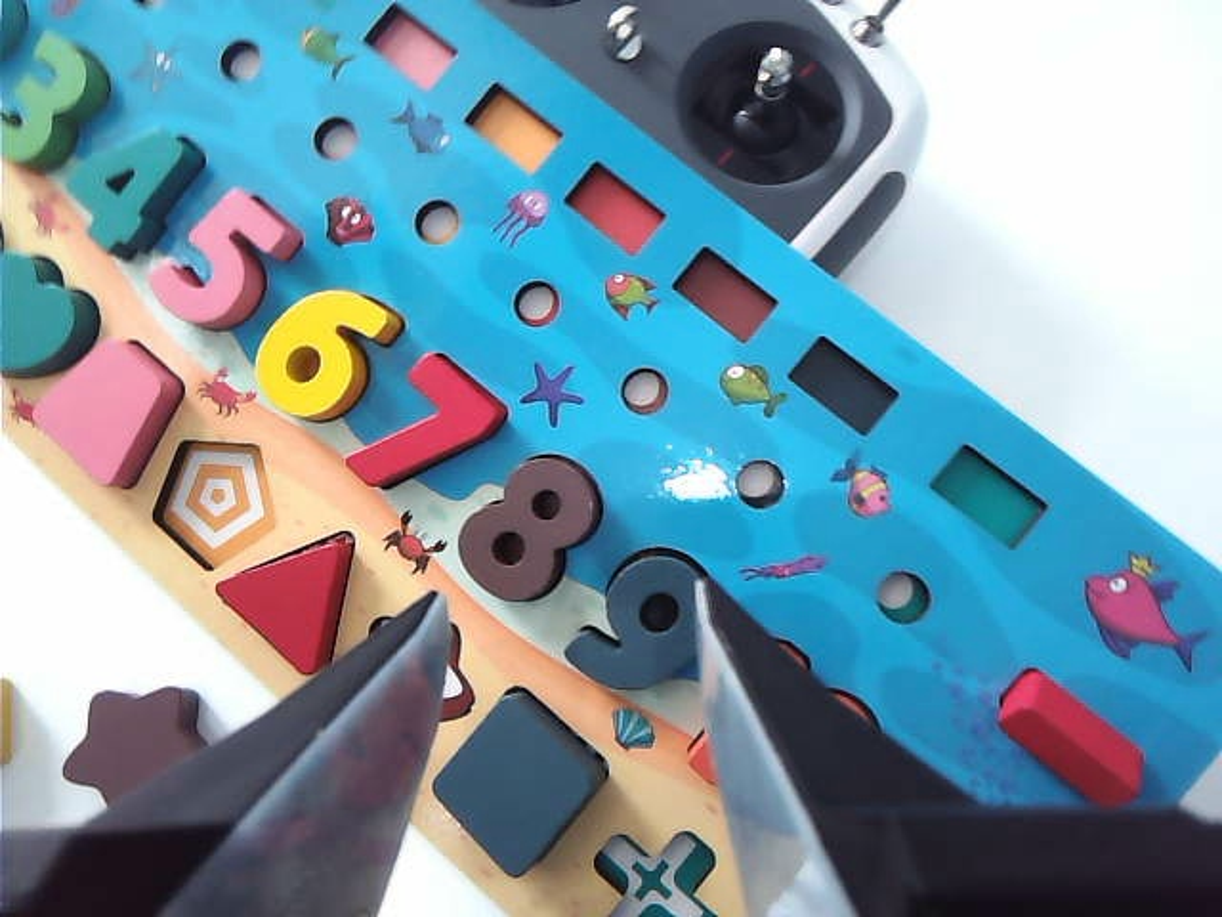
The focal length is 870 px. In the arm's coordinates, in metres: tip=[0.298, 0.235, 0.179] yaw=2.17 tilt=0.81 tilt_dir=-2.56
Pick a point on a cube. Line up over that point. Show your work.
Cube: at (520, 780)
Going straight down, the gripper lands at: (558, 685)
Gap right in the image ≈ -0.008 m
Gap up in the image ≈ -0.024 m
Image right, in the arm's axes = (cos(yaw), sin(yaw)) = (cos(2.17), sin(2.17)) = (-0.564, 0.826)
Image up, in the arm's axes = (-sin(yaw), cos(yaw)) = (-0.826, -0.564)
Move = gap right × image right + gap up × image up = -0.008 × (-0.564, 0.826) + (-0.024) × (-0.826, -0.564) = (0.024, 0.007) m
Target = tip + move = (0.298, 0.235) + (0.024, 0.007) = (0.322, 0.242) m
Length of the move = √(0.024² + 0.007²) = 0.025 m
Lined up before moving (within 0.02 m)? 0.025 ≥ 0.02, so no
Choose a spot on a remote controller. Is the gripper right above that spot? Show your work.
Remote controller: at (764, 106)
Going straight down, the gripper lands at: (558, 685)
Gap right in the image ≈ 0.046 m
Gap up in the image ≈ 0.166 m
Image right, in the arm's axes = (cos(yaw), sin(yaw)) = (cos(2.17), sin(2.17)) = (-0.564, 0.826)
Image up, in the arm's axes = (-sin(yaw), cos(yaw)) = (-0.826, -0.564)
Move = gap right × image right + gap up × image up = 0.046 × (-0.564, 0.826) + 0.166 × (-0.826, -0.564) = (-0.163, -0.056) m
Target = tip + move = (0.298, 0.235) + (-0.163, -0.056) = (0.135, 0.179) m
Length of the move = √((-0.163)² + (-0.056)²) = 0.172 m
Lined up (within 0.02 m)? 0.172 ≥ 0.02, so no
